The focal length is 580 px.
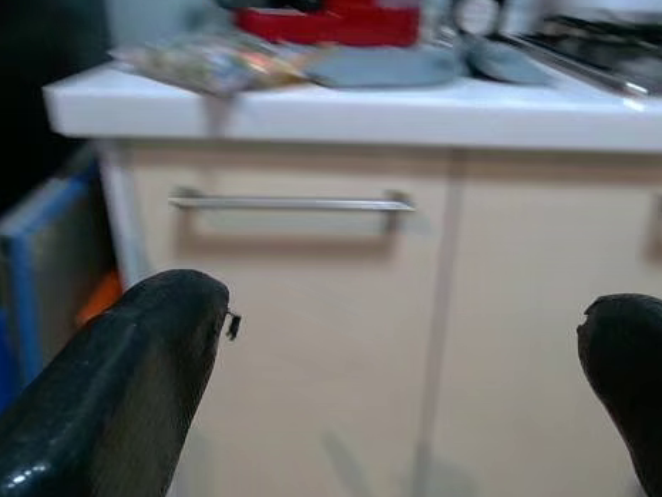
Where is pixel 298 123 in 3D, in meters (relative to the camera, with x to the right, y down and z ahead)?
(-0.027, -0.103, 0.474)

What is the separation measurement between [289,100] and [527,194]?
226 millimetres

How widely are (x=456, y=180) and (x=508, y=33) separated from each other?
0.551 metres

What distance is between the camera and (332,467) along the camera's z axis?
0.667 metres

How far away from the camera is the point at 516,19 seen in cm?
94.8

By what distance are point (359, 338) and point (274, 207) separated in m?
0.167

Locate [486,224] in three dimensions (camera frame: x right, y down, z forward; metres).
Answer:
(0.143, -0.022, 0.523)

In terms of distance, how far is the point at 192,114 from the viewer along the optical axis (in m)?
0.474

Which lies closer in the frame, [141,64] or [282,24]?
[141,64]

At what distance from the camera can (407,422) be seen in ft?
2.075

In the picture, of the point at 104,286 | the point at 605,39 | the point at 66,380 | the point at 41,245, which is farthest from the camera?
the point at 605,39

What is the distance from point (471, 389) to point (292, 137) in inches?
13.06

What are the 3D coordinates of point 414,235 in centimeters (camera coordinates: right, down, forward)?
(7.7, -1.2, 52.7)

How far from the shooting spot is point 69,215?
1.537 ft

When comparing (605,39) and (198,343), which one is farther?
(605,39)

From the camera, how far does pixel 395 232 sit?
0.525m

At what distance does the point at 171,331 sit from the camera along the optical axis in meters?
0.080

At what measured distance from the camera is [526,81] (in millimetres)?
567

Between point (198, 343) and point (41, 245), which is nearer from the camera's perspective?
point (198, 343)

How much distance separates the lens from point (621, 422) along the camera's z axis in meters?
0.090

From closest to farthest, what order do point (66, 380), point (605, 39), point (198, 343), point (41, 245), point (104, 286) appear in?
point (66, 380)
point (198, 343)
point (41, 245)
point (104, 286)
point (605, 39)

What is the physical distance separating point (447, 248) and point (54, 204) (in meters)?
0.334

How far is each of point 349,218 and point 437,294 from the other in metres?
0.120
